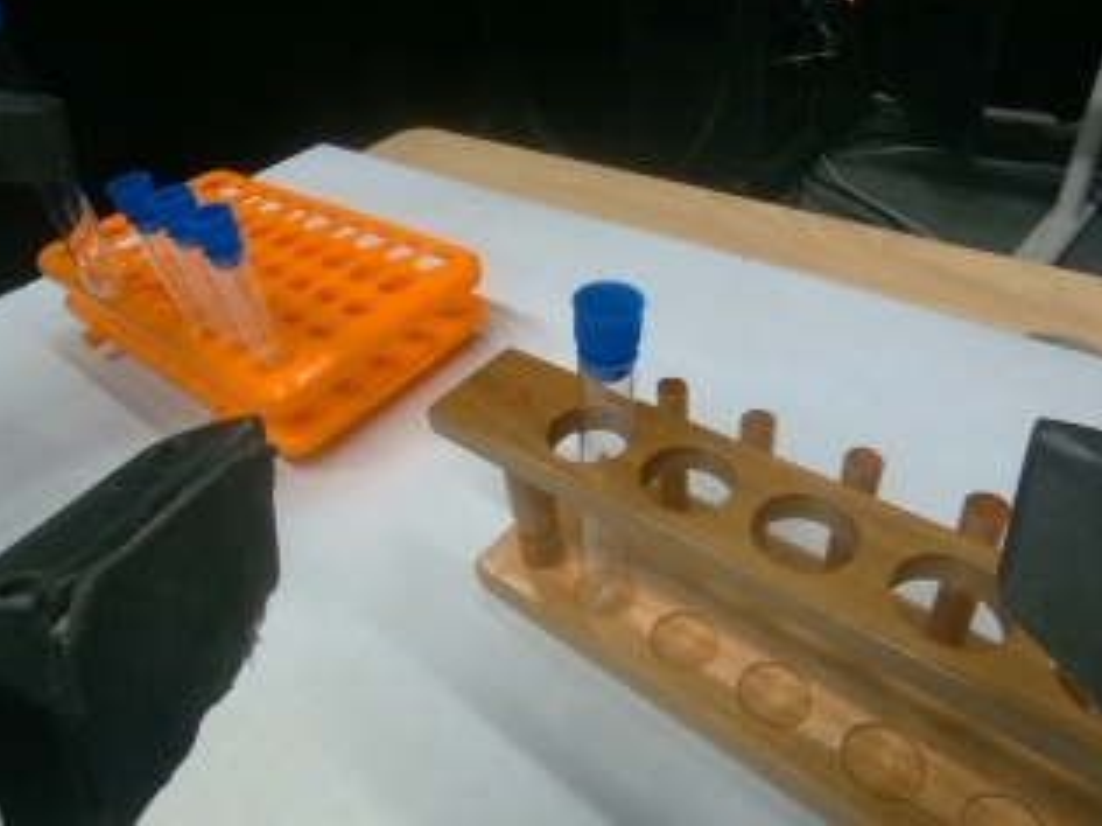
Q: is the blue cap at (606, 302) over 30mm wide
Reply YES or NO.
A: NO
Q: Depth reading at the wooden tube rack at (907, 719)? No need to be exact.
A: Around 200mm
Q: whats closer to the camera the blue cap at (606, 302) or the orange rack at (365, 285)
A: The blue cap
Q: What is the length of the blue cap at (606, 302) at its widest or tallest, whichever is longer? No need to be exact.
A: Around 22mm
Q: Kindly provide the distance between the blue cap at (606, 302) and the wooden tube rack at (907, 719). No need to be exact.
A: Around 137mm
